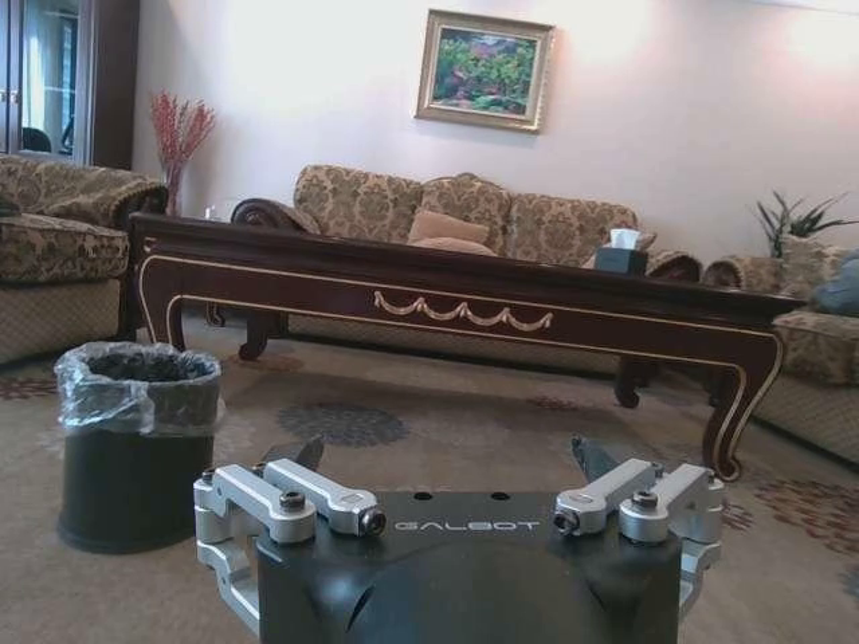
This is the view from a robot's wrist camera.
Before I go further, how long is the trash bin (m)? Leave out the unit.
0.338
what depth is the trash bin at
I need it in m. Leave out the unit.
0.738
